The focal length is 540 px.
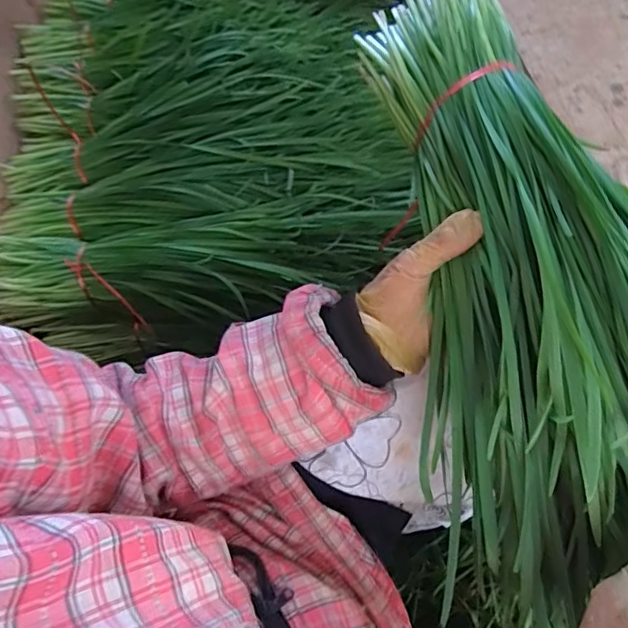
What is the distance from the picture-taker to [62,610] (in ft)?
0.769

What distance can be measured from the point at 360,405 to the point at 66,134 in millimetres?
704

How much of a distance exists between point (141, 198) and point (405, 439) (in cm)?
49.7

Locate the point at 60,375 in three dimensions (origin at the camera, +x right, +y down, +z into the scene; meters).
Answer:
(-0.132, 0.036, 0.326)

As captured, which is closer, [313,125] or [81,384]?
[81,384]

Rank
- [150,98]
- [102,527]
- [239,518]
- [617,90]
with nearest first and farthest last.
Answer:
[102,527], [239,518], [617,90], [150,98]

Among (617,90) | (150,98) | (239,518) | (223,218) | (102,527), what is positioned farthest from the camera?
(150,98)

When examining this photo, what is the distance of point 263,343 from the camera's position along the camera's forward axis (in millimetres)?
384

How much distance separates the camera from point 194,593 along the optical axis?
276 millimetres

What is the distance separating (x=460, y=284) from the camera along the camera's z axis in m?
0.335

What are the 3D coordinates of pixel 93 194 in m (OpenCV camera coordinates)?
(-0.262, -0.144, 0.765)

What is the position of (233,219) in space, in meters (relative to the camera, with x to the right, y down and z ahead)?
(-0.085, -0.108, 0.689)

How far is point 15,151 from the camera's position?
0.877 metres

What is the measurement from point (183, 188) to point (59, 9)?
540 mm

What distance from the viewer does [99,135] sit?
0.831m

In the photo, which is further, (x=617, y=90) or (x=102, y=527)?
(x=617, y=90)

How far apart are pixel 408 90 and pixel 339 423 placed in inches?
9.17

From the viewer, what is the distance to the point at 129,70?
885mm

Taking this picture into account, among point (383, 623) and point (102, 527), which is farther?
point (383, 623)

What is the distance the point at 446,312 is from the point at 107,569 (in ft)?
0.756

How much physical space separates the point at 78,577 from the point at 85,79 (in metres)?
0.854

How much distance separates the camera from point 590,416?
24.8 centimetres

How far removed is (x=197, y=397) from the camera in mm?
371
